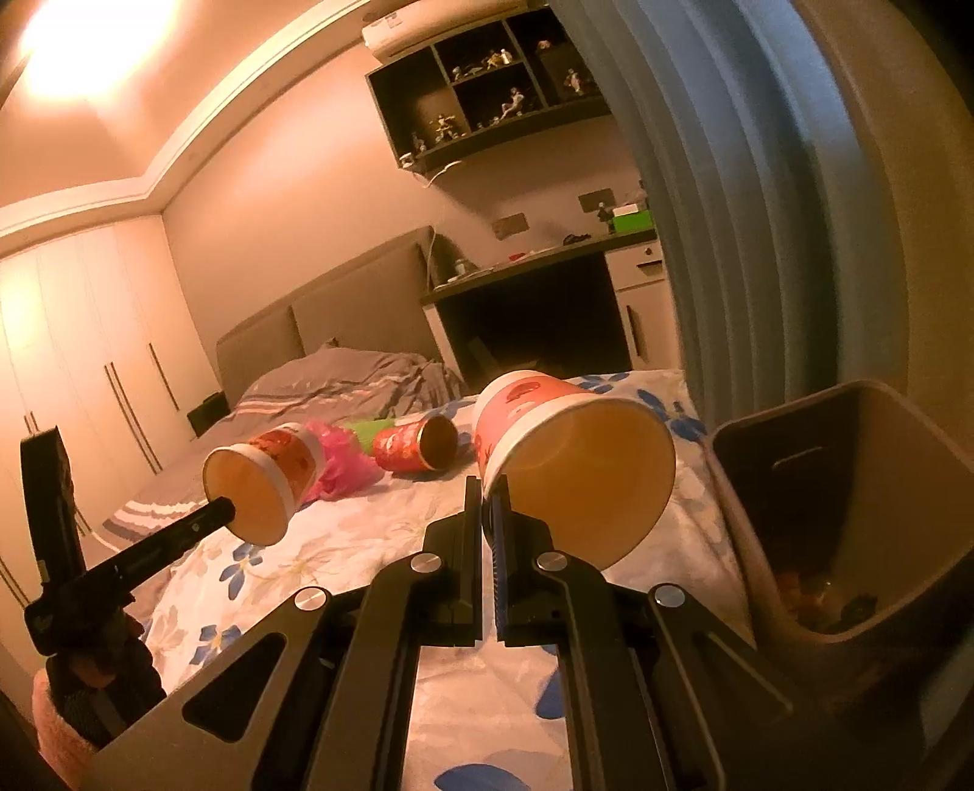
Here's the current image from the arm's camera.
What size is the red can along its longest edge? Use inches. 3.9 inches
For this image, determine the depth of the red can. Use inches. 15.0 inches
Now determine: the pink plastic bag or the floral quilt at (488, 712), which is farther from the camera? the pink plastic bag
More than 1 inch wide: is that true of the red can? yes
